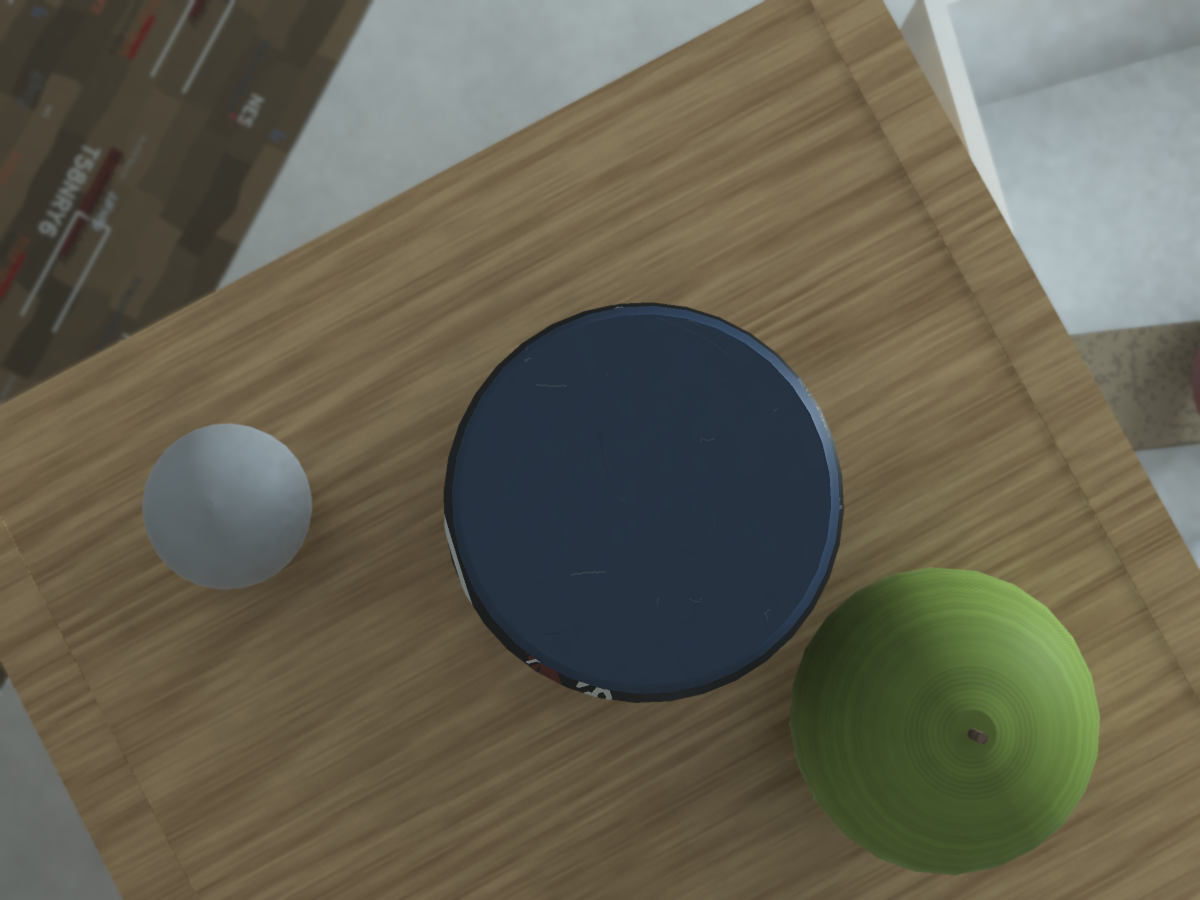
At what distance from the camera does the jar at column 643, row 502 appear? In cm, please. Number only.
34.5

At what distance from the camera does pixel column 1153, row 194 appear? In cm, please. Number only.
87.5

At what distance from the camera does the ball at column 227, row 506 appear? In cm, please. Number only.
41.8

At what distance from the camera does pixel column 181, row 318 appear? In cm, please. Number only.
46.4

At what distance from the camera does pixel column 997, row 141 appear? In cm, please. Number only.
87.6

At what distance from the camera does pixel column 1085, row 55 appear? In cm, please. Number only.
82.6

